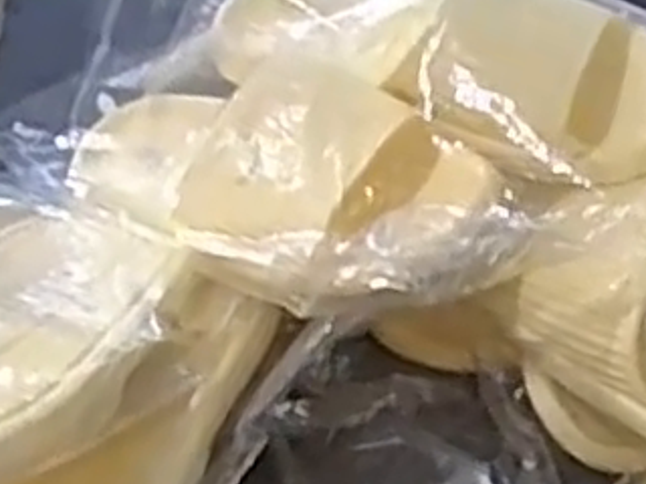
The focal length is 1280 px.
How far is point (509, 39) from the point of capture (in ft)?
1.928

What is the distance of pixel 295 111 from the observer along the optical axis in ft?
1.898

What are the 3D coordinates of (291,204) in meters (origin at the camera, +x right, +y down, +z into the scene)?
(-0.014, -0.017, 0.575)

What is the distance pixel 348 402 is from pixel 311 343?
0.101m

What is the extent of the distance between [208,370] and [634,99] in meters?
0.243

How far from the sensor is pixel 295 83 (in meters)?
0.581

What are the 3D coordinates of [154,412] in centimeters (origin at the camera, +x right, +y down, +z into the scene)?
(-6.8, 7.0, 53.2)

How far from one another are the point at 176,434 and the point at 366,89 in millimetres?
173

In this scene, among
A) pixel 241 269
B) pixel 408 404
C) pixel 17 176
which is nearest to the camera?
pixel 241 269

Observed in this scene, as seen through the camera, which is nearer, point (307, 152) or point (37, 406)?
point (37, 406)

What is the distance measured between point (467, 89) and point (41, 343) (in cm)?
21.3

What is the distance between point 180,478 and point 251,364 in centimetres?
7.0

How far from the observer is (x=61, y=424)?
1.443 feet

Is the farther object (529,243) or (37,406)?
(529,243)

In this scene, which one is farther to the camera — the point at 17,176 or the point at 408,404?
the point at 17,176

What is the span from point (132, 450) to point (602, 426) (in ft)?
0.731

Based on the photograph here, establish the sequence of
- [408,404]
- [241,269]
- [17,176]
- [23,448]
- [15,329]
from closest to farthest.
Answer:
[23,448]
[15,329]
[241,269]
[408,404]
[17,176]

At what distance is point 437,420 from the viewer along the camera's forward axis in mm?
620

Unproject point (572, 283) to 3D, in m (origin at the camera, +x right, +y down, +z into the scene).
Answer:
(0.109, 0.018, 0.554)

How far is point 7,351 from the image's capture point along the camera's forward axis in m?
0.476

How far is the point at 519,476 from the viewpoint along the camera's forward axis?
583 mm

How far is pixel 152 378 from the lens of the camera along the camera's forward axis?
52.7 cm

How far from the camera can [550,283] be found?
0.564 metres
